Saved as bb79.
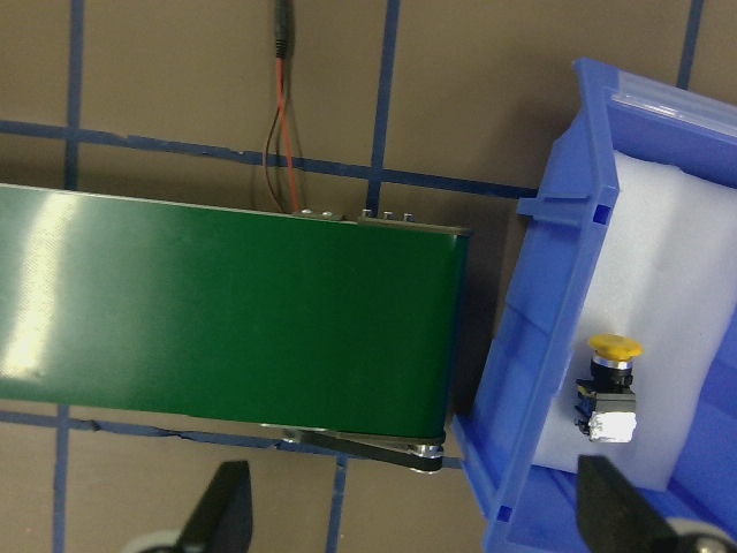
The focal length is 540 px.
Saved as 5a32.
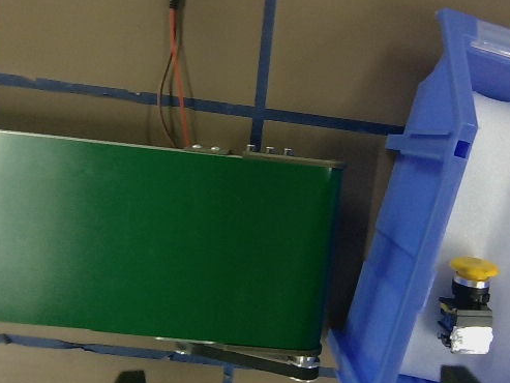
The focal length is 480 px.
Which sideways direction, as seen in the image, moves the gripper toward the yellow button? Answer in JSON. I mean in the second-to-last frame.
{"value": "right"}
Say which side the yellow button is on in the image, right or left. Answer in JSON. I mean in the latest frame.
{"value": "right"}
